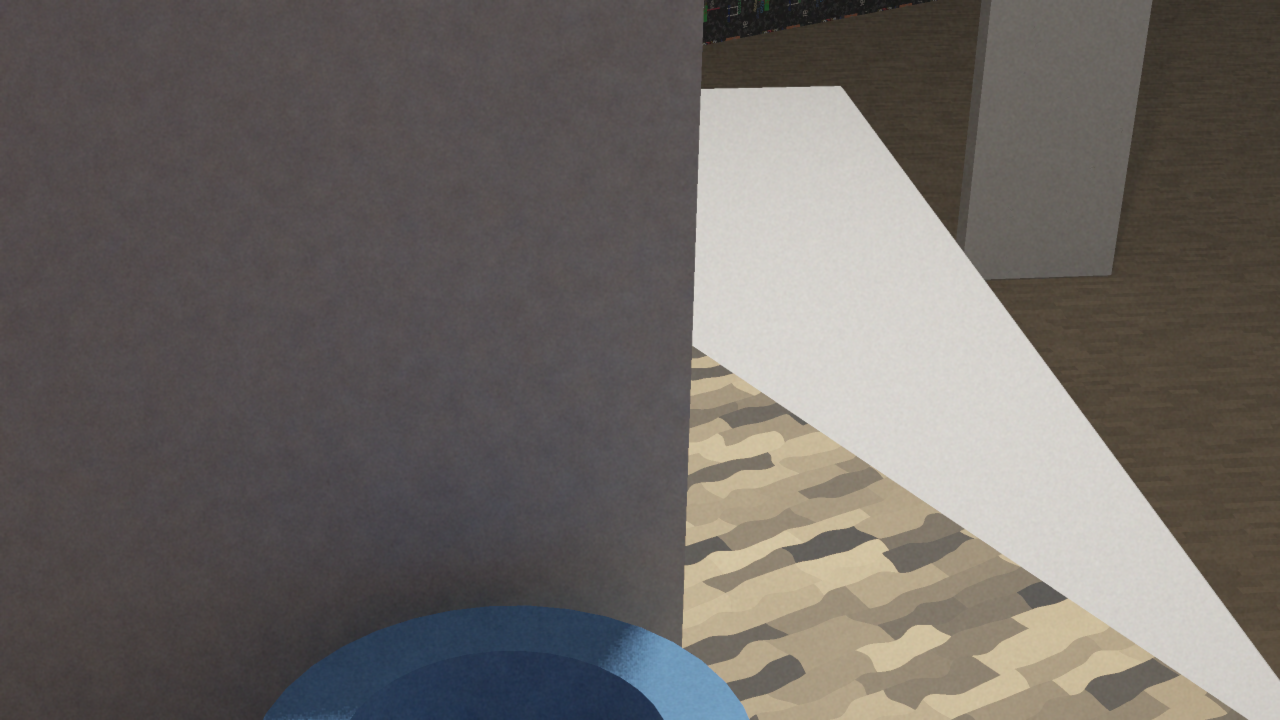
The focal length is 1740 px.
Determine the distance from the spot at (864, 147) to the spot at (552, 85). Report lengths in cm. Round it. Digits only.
53
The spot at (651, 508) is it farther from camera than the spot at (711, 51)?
Nope
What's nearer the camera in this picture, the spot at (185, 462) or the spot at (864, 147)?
spot at (185, 462)
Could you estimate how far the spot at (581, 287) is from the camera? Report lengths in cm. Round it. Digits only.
43
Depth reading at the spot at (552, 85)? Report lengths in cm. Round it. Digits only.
40
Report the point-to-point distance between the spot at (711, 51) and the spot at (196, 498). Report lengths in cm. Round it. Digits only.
325
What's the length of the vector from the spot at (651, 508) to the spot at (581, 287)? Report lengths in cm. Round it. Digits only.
7
